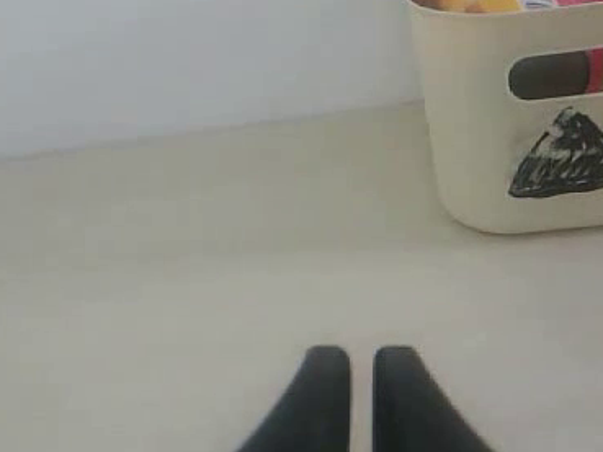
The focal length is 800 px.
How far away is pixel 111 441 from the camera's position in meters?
0.394

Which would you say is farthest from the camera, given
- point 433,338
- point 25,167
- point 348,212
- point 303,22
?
point 25,167

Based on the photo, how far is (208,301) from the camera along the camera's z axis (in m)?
0.481

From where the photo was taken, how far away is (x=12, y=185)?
67.6cm

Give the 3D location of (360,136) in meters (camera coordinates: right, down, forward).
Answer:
(0.047, -0.073, 0.646)

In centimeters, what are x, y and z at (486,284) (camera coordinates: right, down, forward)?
(10.4, 3.3, 44.6)

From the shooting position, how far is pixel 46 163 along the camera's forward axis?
0.701 metres

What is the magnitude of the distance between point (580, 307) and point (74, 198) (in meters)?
0.394

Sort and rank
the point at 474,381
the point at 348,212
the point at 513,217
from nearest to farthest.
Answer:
the point at 474,381 → the point at 513,217 → the point at 348,212

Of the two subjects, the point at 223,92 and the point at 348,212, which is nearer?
the point at 348,212

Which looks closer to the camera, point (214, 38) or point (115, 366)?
point (115, 366)

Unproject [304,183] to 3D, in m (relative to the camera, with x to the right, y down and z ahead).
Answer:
(0.003, -0.031, 0.592)

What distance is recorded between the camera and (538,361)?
386 millimetres

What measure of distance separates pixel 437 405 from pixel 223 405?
12.46 inches

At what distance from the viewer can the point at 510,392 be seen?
0.371 m

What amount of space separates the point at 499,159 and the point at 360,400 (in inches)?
14.12

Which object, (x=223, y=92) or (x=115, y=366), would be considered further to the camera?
(x=223, y=92)

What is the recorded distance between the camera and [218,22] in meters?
0.640

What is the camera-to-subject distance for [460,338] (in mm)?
411

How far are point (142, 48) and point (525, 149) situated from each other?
343 mm

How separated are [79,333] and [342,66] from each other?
0.310 metres

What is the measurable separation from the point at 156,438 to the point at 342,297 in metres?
0.129

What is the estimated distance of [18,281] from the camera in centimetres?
53.9
